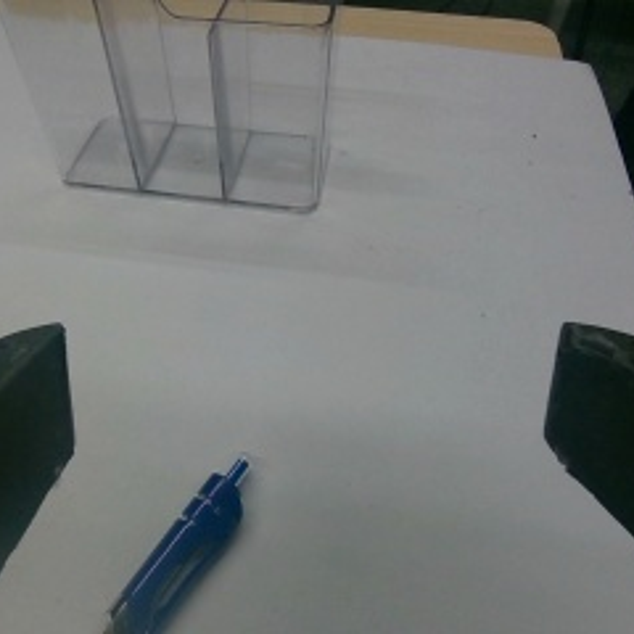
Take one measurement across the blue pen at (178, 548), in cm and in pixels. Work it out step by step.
Real size ≈ 1.3 cm
Opposite edges: (165, 538), (201, 565)
Size in the image = √((201 - 165)² + (565 - 538)²) = 45 px
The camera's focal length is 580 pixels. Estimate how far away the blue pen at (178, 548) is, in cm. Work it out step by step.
Distance from the camera = focal length × real size / size in the image = 580 × 1.3 / 45 = 16.8 cm
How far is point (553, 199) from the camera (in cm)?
26.7
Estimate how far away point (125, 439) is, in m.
0.196
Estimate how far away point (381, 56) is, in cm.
35.1
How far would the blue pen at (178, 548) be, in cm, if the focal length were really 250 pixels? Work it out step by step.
Distance from the camera = focal length × real size / size in the image = 250 × 1.3 / 45 = 7.2 cm
